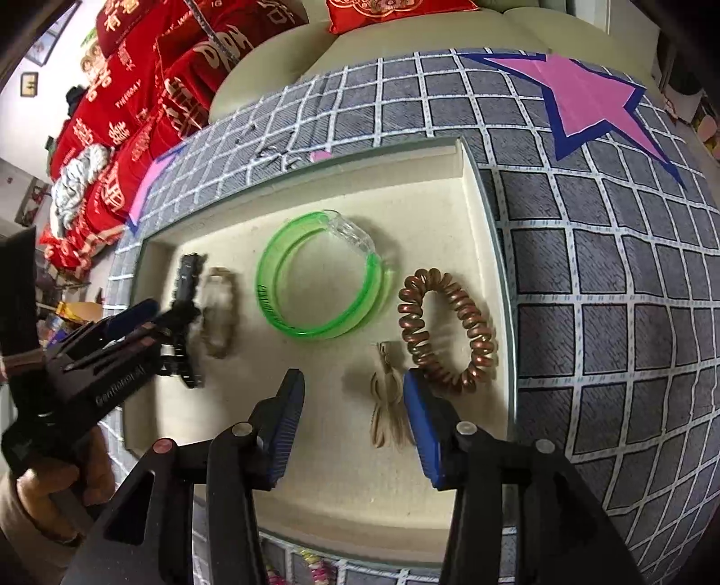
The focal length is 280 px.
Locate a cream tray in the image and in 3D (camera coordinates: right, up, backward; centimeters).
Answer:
(450, 184), at (5.9, 7.4, -14.8)

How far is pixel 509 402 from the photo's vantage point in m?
0.091

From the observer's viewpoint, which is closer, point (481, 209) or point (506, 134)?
point (481, 209)

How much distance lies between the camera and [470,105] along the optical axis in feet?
0.515

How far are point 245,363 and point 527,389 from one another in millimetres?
165

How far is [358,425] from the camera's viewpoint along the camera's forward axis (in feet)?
0.448

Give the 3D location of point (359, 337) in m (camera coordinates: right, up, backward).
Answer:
(0.004, -0.016, -0.146)

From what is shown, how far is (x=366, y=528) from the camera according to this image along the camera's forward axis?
0.119 m

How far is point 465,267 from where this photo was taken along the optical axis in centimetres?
13.5

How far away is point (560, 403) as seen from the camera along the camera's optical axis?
104 mm

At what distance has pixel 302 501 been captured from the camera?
0.137m

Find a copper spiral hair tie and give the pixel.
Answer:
(450, 324)

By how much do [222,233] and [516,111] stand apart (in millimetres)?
257

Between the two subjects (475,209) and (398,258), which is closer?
(475,209)

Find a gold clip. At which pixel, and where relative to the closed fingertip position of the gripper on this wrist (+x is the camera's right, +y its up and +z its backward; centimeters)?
(386,405), offset (1.6, -1.3, -0.4)

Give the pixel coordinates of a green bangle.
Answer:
(322, 277)

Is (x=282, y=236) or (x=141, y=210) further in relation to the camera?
(x=141, y=210)

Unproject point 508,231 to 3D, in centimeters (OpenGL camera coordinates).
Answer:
(8.6, 4.2, -13.2)

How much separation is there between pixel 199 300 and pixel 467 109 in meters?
0.259

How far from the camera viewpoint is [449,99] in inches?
6.46

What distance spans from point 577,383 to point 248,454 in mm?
149
